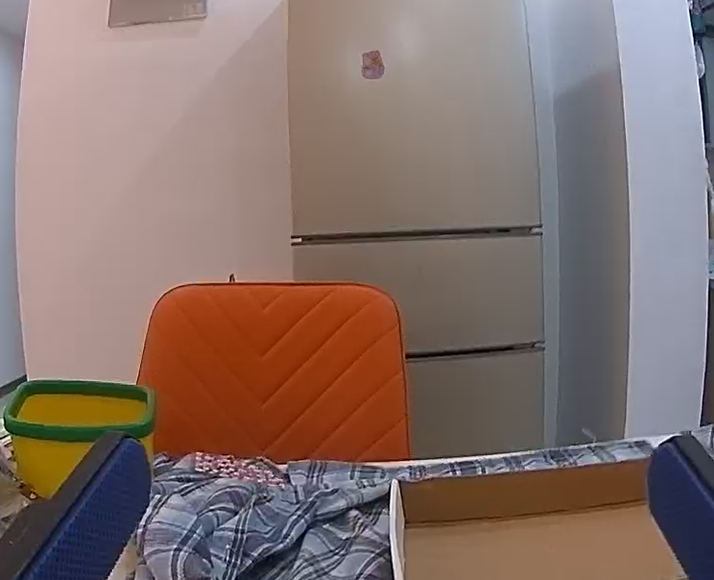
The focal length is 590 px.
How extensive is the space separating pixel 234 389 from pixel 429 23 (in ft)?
2.815

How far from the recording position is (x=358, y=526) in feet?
1.444

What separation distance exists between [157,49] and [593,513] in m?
1.679

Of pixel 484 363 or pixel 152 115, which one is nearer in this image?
pixel 484 363

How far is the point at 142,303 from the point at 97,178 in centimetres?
40.1

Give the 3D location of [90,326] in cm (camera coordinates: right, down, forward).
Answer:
(-80.8, 11.7, 166.2)

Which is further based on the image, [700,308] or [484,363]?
[700,308]

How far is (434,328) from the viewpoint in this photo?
46.96 inches

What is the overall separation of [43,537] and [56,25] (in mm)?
1969

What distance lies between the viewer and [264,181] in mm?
1649

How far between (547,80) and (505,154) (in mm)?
685

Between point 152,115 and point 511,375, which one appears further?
point 152,115

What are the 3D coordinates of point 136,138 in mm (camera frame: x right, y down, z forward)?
(-656, -439, 1623)

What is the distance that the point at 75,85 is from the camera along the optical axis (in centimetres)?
159.9

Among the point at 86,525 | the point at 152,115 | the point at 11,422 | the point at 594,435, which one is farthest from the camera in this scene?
the point at 152,115

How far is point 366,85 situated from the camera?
115.0 cm

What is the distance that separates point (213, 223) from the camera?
165.2 cm

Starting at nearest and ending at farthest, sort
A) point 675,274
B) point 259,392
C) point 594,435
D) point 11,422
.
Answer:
point 11,422 < point 259,392 < point 675,274 < point 594,435

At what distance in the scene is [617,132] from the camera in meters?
1.306

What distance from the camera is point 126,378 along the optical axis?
1.675 meters

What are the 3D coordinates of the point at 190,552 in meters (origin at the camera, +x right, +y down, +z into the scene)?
(-0.095, 0.148, 0.302)

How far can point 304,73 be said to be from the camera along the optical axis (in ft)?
3.747

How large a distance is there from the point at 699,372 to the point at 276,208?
123.0 centimetres
